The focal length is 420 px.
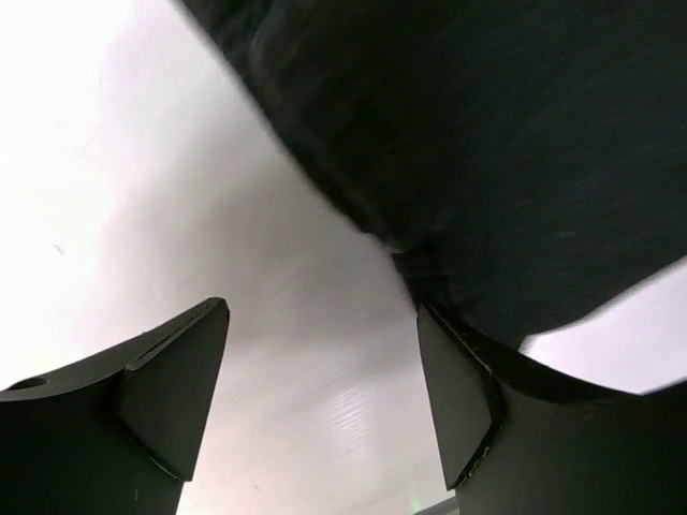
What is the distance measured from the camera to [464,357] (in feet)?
0.311

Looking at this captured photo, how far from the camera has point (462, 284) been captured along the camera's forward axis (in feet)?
0.551

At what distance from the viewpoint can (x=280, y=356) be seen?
19.4cm

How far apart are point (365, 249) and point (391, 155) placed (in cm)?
4.1

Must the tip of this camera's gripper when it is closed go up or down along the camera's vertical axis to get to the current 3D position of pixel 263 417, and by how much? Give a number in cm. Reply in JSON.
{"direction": "down", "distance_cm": 6.5}

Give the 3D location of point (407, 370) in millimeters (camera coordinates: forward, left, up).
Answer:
(210, -36, -54)

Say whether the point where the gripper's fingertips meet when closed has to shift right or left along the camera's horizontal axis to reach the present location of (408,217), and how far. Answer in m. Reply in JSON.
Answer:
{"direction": "right", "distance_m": 0.031}

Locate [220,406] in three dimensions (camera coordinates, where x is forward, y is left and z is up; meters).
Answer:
(0.210, 0.057, -0.072)

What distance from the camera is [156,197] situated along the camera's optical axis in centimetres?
14.3

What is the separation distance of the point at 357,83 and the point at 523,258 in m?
0.092

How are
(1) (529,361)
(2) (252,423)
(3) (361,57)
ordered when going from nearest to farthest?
(1) (529,361) → (3) (361,57) → (2) (252,423)

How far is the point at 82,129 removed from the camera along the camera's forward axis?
0.416ft

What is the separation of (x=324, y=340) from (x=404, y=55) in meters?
0.122

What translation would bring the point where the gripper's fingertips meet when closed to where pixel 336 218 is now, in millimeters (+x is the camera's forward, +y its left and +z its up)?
(5, -6, 33)

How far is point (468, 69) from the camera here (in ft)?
0.403

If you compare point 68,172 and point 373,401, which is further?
point 373,401

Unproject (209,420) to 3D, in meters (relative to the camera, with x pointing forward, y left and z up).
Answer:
(0.215, 0.064, -0.081)

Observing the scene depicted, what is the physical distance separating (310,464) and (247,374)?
0.291 feet

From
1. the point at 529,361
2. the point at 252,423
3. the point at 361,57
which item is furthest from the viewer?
the point at 252,423

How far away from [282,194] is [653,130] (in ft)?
0.406

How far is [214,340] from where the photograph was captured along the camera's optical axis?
0.137 metres

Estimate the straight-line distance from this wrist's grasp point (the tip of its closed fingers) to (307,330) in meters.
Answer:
0.040

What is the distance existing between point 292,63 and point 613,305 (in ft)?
0.588

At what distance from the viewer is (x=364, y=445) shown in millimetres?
244

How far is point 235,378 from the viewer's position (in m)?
0.199

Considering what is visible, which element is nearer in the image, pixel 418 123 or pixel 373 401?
pixel 418 123
